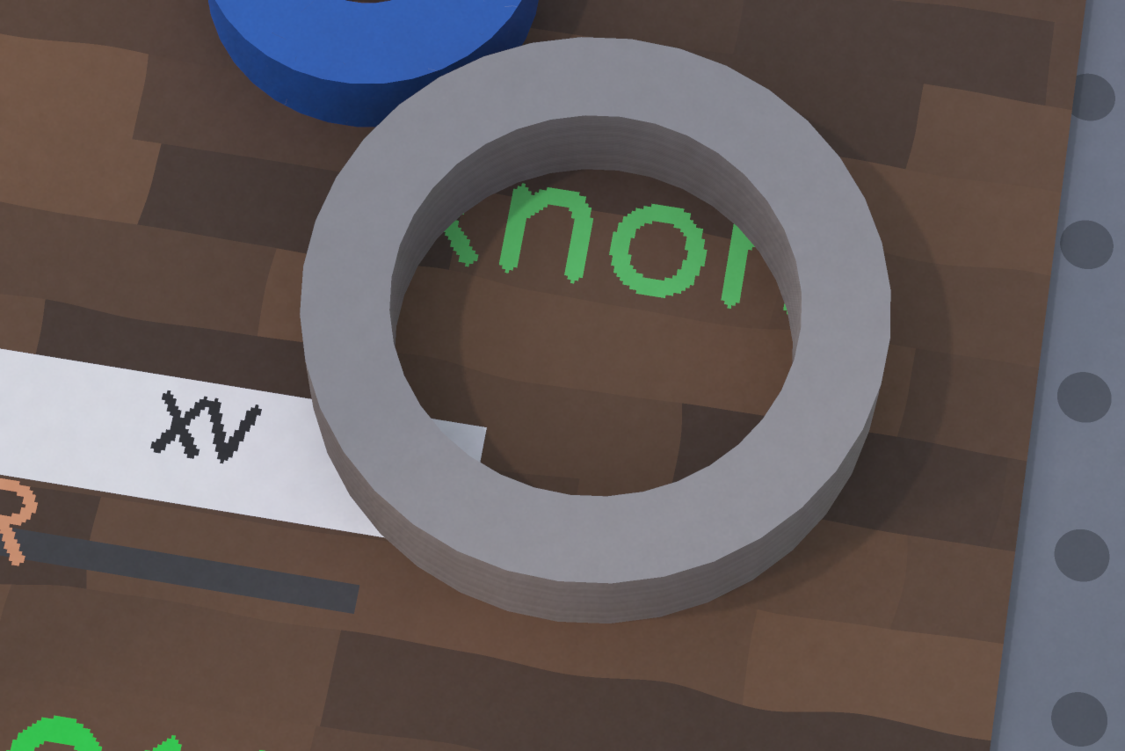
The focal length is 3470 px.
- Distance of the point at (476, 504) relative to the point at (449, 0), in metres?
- 0.105 m
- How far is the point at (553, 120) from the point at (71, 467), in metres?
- 0.112 m
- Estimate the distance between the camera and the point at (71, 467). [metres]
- 0.652 m
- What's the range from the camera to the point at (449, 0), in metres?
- 0.667 m
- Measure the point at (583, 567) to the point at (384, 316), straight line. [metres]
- 0.061 m
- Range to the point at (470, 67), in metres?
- 0.656 m
